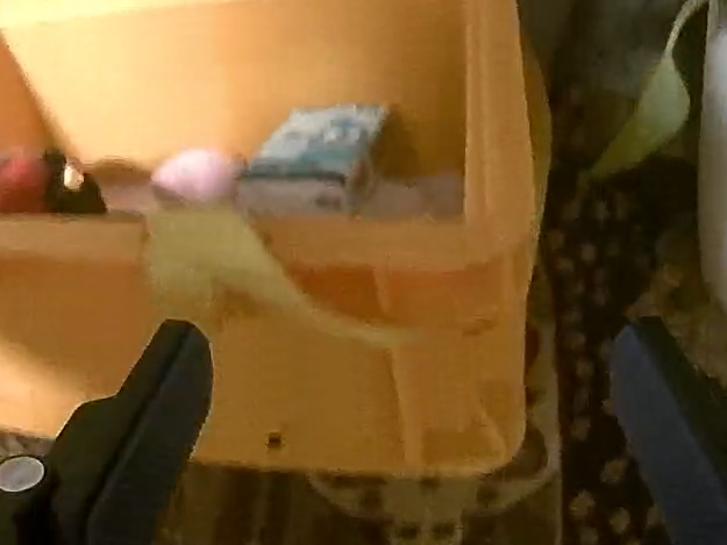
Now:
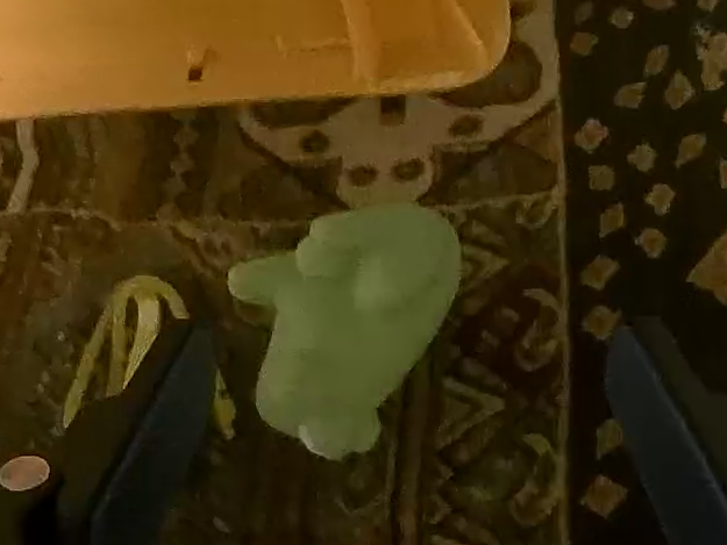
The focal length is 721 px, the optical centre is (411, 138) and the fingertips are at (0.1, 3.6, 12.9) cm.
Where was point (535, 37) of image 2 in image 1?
[544, 422]
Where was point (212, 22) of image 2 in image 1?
[290, 409]
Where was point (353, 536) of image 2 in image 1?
out of view
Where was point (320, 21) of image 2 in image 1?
[378, 414]
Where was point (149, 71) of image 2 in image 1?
[235, 437]
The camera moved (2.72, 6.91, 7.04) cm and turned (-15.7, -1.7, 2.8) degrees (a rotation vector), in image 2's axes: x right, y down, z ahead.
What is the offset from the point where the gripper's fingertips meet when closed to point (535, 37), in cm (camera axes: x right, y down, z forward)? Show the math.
In image 1: (544, 422)
Lens distortion: too large to triangulate
Depth by eye ~ 23.6 cm
Right of the camera = (x - centre x) * depth / focal length = (535 - 411) * 23.6 / 721 = 4.1 cm
Down from the camera = (y - centre y) * depth / focal length = (37 - 138) * 23.6 / 721 = -3.3 cm
Offset = (right, down, depth) - fingertips = (4.1, -3.3, 23.6) - (0.1, 3.6, 12.9) = (4.0, -6.9, 10.7) cm
Between the fingers? no
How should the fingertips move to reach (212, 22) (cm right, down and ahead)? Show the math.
In image 1: (290, 409)
Lens distortion: too large to triangulate
Depth by eye ~ 21.7 cm
Right of the camera ~ -6.2 cm
Down from the camera ~ -3.6 cm
Offset = (right, down, depth) - fingertips = (-6.2, -3.6, 21.7) - (0.1, 3.6, 12.9) = (-6.3, -7.2, 8.8) cm
Between the fingers? no
